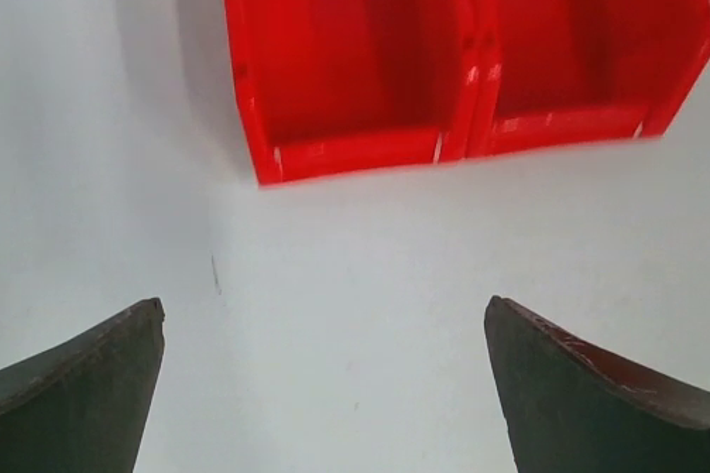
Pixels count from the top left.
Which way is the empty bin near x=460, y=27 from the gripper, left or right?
right
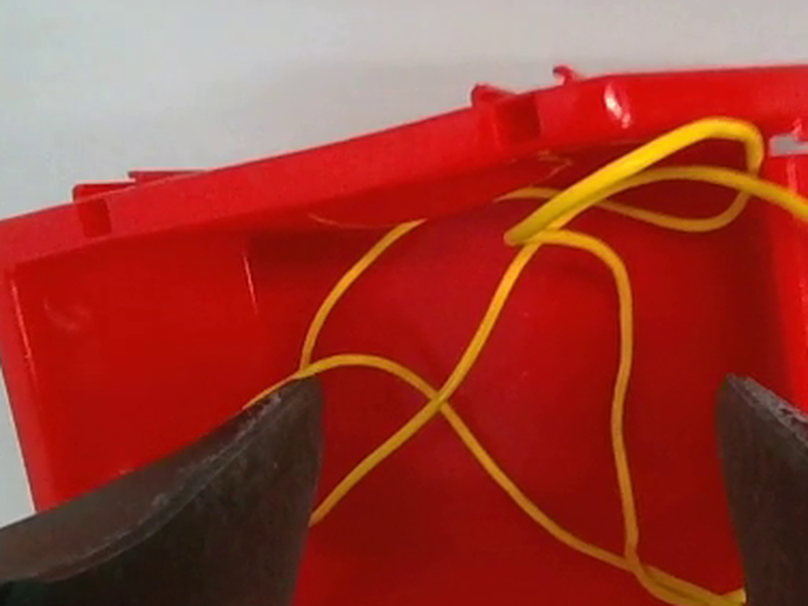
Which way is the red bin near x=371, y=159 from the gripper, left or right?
left
